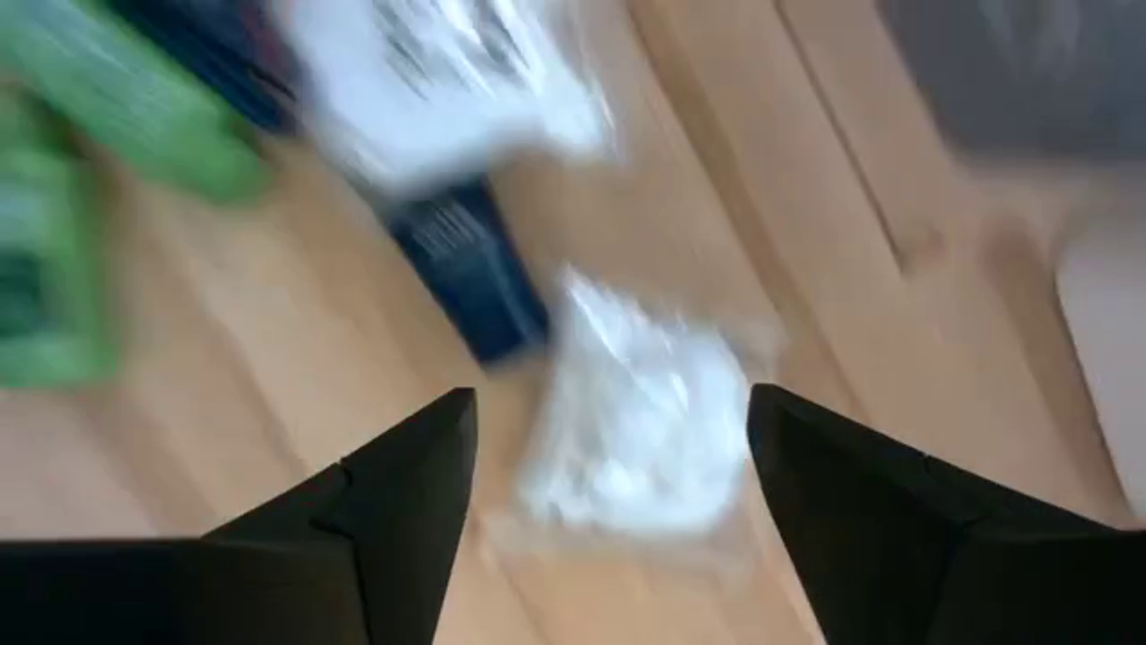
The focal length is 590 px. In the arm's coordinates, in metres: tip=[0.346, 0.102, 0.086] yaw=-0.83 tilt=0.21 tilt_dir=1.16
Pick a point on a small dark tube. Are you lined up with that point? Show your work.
Small dark tube: pixel (470, 269)
Spot straight below the gripper: (624, 328)
Gap right in the image ≈ -0.048 m
Gap up in the image ≈ 0.021 m
Image right, in the arm's axes = (cos(yaw), sin(yaw)) = (cos(-0.83), sin(-0.83)) = (0.675, -0.738)
Image up, in the arm's axes = (-sin(yaw), cos(yaw)) = (0.738, 0.675)
Move = gap right × image right + gap up × image up = -0.048 × (0.675, -0.738) + 0.021 × (0.738, 0.675) = (-0.017, 0.050) m
Target = tip + move = (0.346, 0.102) + (-0.017, 0.050) = (0.329, 0.152) m
Distance to move = √((-0.017)² + 0.050²) = 0.053 m
Lined up (within 0.02 m)? 0.053 ≥ 0.02, so no
